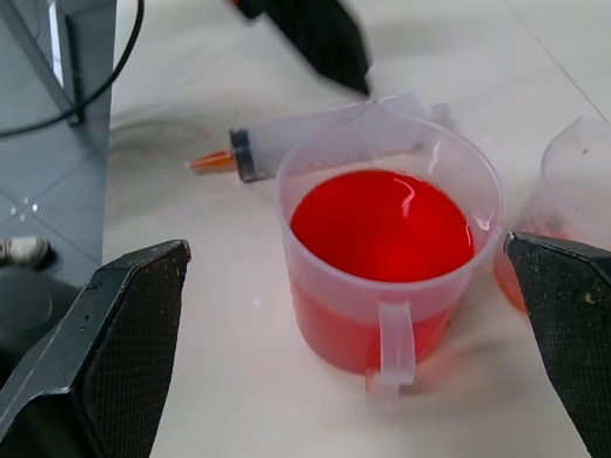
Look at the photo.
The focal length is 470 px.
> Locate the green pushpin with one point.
Green pushpin not found
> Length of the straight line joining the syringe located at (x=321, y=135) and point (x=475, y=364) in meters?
0.145
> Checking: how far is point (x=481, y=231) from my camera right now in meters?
0.205
